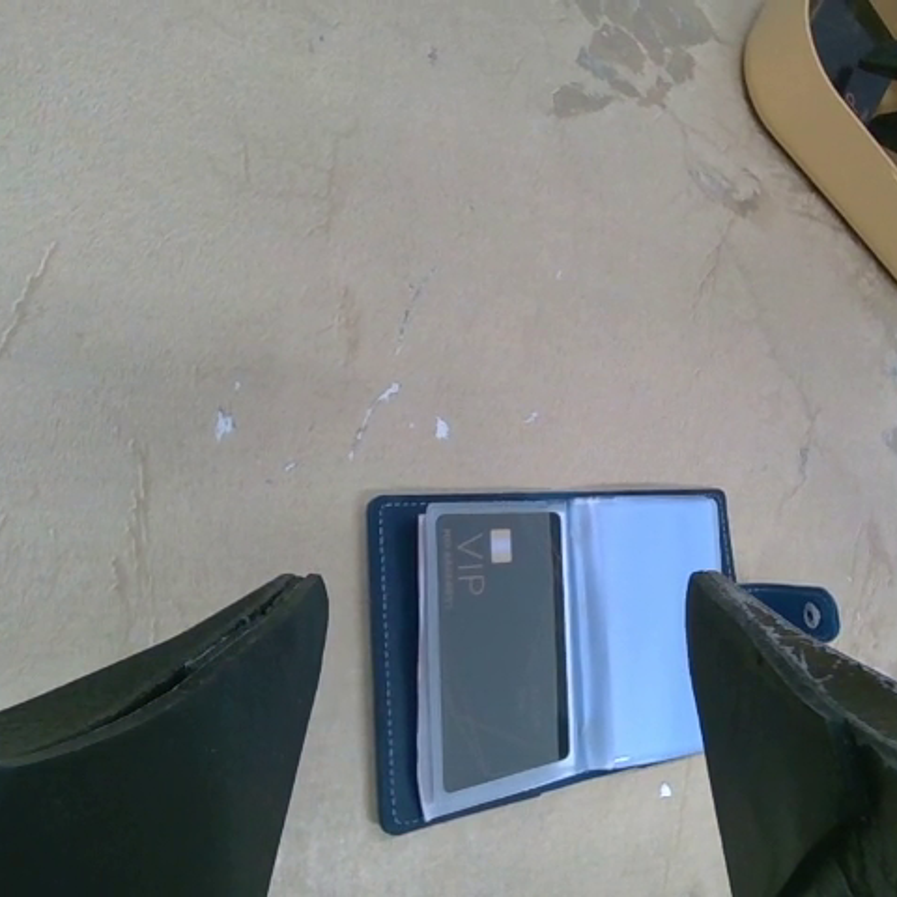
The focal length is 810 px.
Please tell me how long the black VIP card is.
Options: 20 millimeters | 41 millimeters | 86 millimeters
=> 86 millimeters
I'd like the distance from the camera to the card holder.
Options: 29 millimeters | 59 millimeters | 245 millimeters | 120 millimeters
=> 245 millimeters
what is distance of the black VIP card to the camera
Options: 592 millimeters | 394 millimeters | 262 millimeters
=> 262 millimeters
